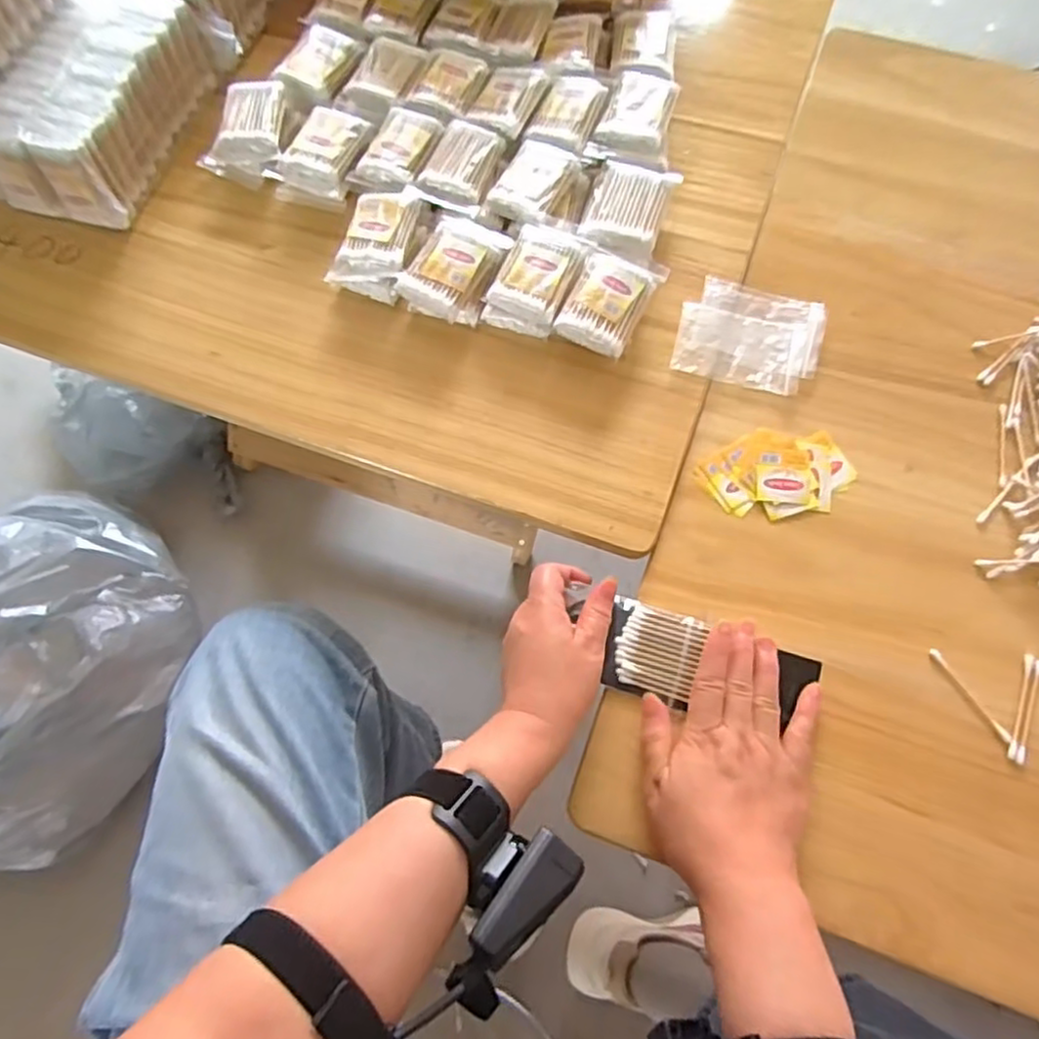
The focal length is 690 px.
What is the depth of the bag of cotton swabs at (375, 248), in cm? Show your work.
Edges: (402, 191), (359, 295)
Real size ≈ 9.5 cm
Size in pixels = √((402 - 359)² + (295 - 191)²) = 113 px
Depth = focal length · real size / size in pixels = 690 · 9.5 / 113 = 58.0 cm
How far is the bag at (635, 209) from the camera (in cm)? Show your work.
Edges: (643, 167), (611, 250)
Real size ≈ 7.5 cm
Size in pixels = √((643 - 611)² + (250 - 167)²) = 89 px
Depth = focal length · real size / size in pixels = 690 · 7.5 / 89 = 58.1 cm
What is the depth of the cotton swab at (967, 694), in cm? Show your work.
Edges: (929, 650), (1010, 744)
Real size ≈ 8.4 cm
Size in pixels = √((1010 - 929)² + (744 - 650)²) = 124 px
Depth = focal length · real size / size in pixels = 690 · 8.4 / 124 = 46.7 cm
